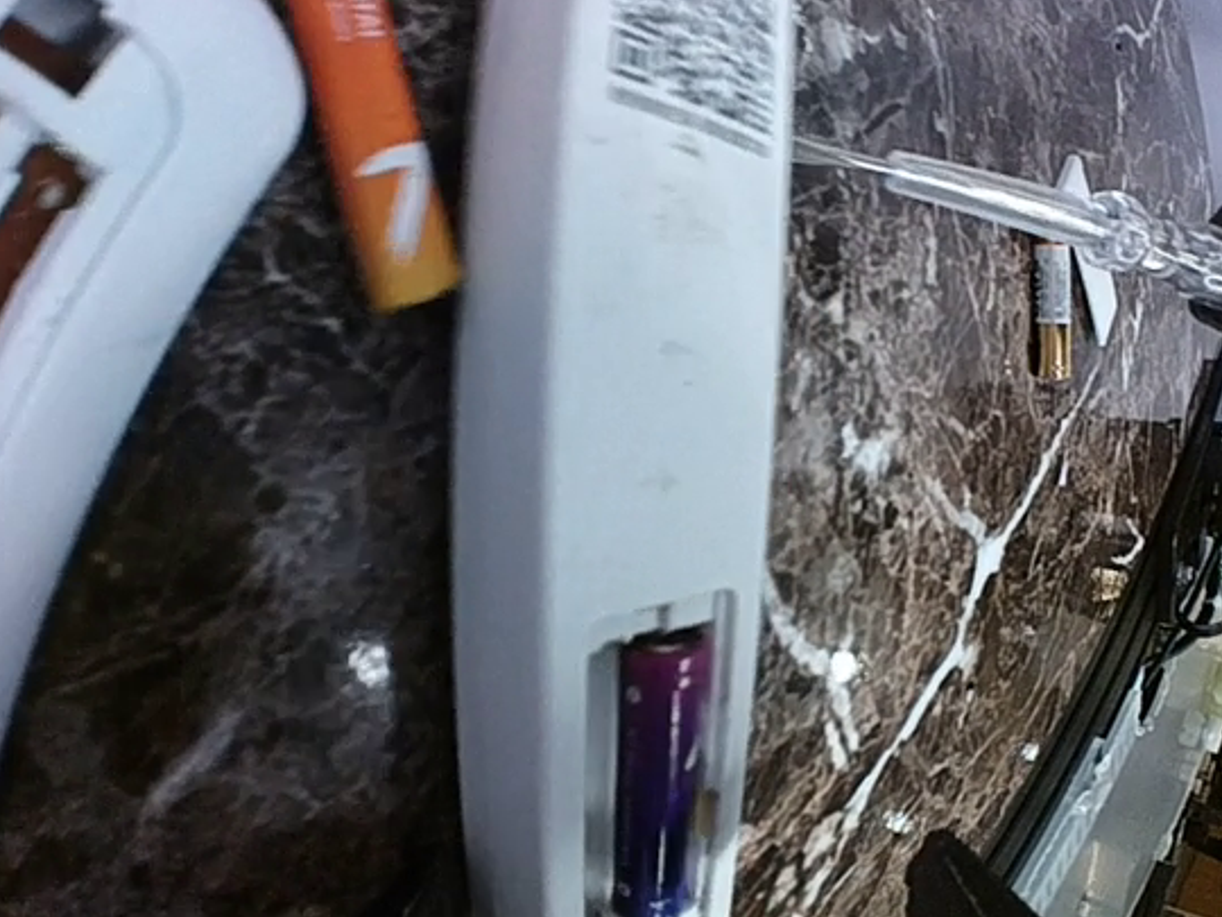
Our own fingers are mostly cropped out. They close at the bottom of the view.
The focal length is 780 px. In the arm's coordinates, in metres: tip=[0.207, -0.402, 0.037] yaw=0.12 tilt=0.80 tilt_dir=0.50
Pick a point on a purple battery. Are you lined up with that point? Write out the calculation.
Purple battery: at (664, 673)
Where the gripper would land if it went straight down: (679, 871)
Gap right in the picture: about -0.002 m
Gap up in the picture: about 0.031 m
Picture right, in the arm's axes = (cos(yaw), sin(yaw)) = (cos(0.12), sin(0.12)) = (0.993, 0.120)
Picture up, in the arm's axes = (-sin(yaw), cos(yaw)) = (-0.120, 0.993)
Move = gap right * picture right + gap up * picture up = -0.002 * (0.993, 0.120) + 0.031 * (-0.120, 0.993) = (-0.006, 0.031) m
Target = tip + move = (0.207, -0.402) + (-0.006, 0.031) = (0.201, -0.371) m
Length of the move = sqrt((-0.006)^2 + 0.031^2) = 0.032 m
Lined up (within 0.02 m)? 0.032 >= 0.02, so no
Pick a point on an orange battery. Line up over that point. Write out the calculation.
Orange battery: at (342, 23)
Where the gripper would land if it went straight down: (679, 871)
Gap right in the picture: about -0.033 m
Gap up in the picture: about 0.103 m
Picture right, in the arm's axes = (cos(yaw), sin(yaw)) = (cos(0.12), sin(0.12)) = (0.993, 0.120)
Picture up, in the arm's axes = (-sin(yaw), cos(yaw)) = (-0.120, 0.993)
Move = gap right * picture right + gap up * picture up = -0.033 * (0.993, 0.120) + 0.103 * (-0.120, 0.993) = (-0.045, 0.098) m
Target = tip + move = (0.207, -0.402) + (-0.045, 0.098) = (0.162, -0.304) m
Length of the move = sqrt((-0.045)^2 + 0.098^2) = 0.108 m
Lined up to begin with (within 0.02 m)? 0.108 >= 0.02, so no
